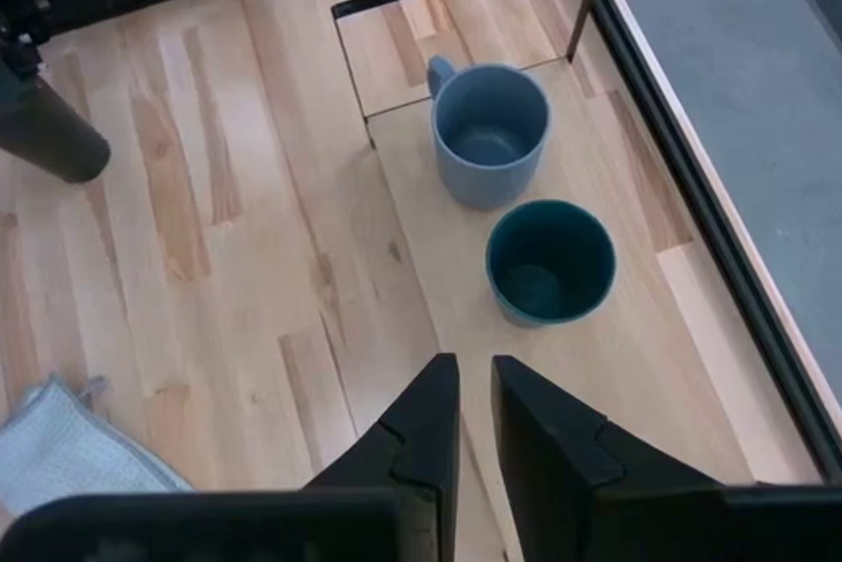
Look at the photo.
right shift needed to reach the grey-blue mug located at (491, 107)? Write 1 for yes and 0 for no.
1
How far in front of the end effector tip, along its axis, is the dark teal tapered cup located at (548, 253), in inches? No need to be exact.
12 inches
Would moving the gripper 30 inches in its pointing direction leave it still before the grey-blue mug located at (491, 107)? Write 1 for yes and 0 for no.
0
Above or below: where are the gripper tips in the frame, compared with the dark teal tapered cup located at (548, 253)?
below
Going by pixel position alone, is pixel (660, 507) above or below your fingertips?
below
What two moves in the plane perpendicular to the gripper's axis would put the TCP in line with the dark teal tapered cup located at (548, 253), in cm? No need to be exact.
right: 8 centimeters and down: 7 centimeters
